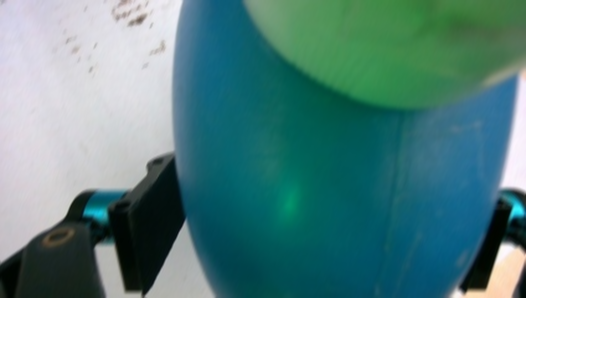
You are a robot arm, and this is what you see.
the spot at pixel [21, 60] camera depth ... 8 in
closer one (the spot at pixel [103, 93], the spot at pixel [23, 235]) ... the spot at pixel [23, 235]
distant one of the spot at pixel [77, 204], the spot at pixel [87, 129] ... the spot at pixel [87, 129]
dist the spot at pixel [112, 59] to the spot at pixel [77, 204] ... 7 in
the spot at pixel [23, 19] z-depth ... 9 in
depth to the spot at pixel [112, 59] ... 8 in
